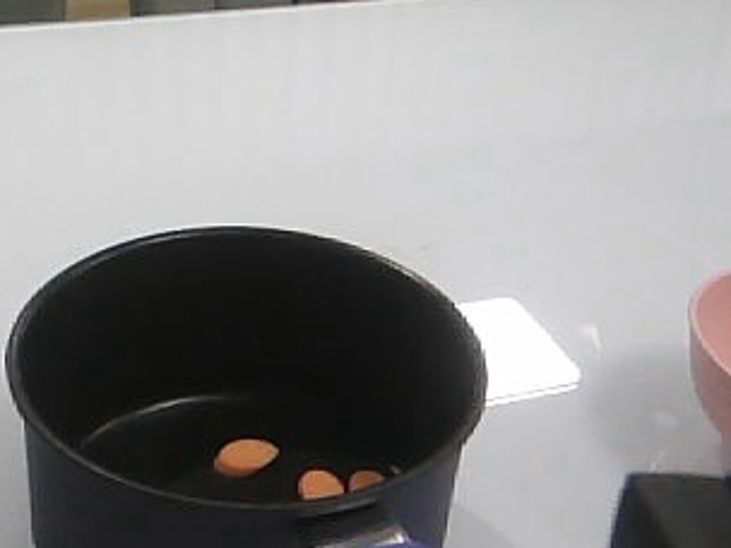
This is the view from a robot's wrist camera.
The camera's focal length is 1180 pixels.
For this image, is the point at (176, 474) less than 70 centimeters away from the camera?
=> Yep
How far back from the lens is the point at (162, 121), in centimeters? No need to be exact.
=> Around 78 centimeters
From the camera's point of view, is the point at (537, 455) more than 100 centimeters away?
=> Nope
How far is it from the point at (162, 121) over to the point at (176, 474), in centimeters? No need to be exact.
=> Around 36 centimeters
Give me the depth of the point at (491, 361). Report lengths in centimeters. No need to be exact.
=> Around 57 centimeters
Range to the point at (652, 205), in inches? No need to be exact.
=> Around 29 inches
